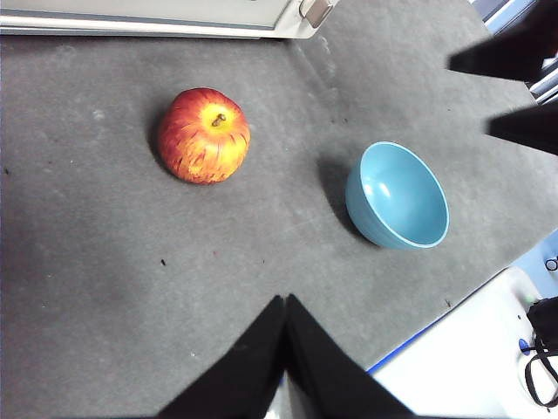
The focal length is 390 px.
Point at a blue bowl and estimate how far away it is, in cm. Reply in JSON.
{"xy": [398, 196], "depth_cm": 47.4}
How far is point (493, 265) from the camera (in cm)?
53.4
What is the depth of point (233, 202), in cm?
36.7
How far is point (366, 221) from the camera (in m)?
0.395
